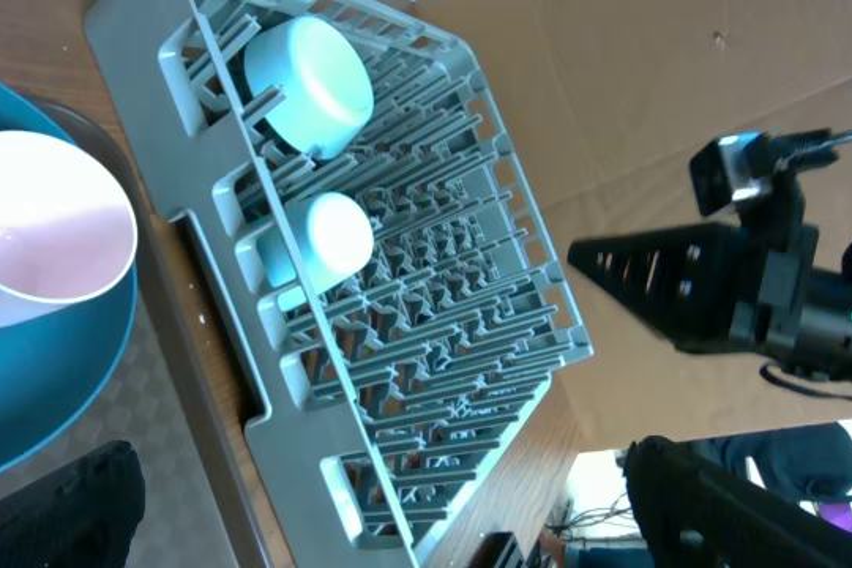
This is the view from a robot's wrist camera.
- What distance along the pointing axis separates the jaws from the light-blue bowl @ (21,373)?
- 13.8 cm
- left or right to line up w/ the light-blue bowl?
- left
